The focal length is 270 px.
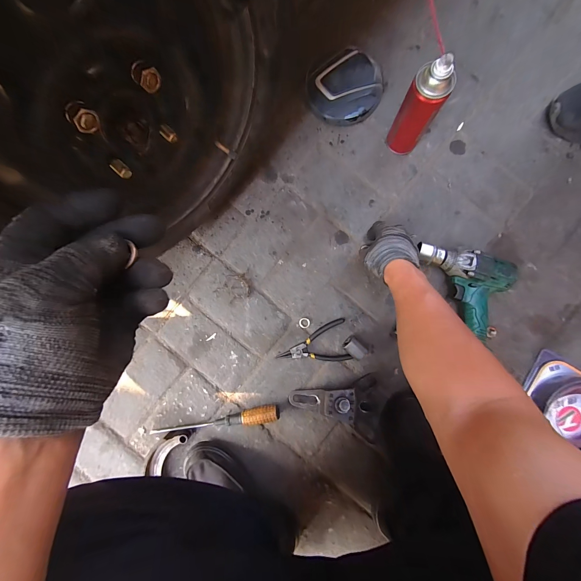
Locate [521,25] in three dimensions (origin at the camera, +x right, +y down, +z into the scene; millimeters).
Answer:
(461, -530, 533)

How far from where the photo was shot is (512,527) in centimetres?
17.0

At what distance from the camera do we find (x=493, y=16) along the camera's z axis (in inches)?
21.04

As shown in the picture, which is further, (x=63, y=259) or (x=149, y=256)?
(x=149, y=256)

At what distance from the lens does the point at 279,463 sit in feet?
1.697

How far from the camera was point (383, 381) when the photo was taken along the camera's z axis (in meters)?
0.523

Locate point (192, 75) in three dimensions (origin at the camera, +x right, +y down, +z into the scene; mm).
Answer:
(-107, -234, 291)

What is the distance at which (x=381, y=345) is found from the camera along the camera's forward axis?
523mm

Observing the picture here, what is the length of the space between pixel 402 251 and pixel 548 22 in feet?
1.968

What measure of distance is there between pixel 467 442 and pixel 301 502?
16.30 inches

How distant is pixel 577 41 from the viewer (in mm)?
535

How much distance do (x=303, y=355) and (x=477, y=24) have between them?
74.6 centimetres

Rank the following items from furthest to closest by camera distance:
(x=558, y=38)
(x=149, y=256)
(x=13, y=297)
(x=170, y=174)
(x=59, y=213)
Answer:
1. (x=558, y=38)
2. (x=149, y=256)
3. (x=170, y=174)
4. (x=59, y=213)
5. (x=13, y=297)

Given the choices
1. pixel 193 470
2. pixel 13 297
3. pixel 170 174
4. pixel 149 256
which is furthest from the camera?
pixel 193 470

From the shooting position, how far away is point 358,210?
1.730 feet

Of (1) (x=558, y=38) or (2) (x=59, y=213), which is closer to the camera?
(2) (x=59, y=213)

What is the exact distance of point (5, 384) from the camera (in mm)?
118

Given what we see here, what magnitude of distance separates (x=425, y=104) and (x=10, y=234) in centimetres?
51.8

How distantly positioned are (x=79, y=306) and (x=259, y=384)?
1.414 feet

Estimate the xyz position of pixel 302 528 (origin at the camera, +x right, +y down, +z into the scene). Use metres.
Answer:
(0.023, 0.452, 0.506)

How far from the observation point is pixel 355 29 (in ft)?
1.778

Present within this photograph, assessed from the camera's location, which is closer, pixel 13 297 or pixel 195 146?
pixel 13 297

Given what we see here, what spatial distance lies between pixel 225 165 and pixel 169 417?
47.7cm
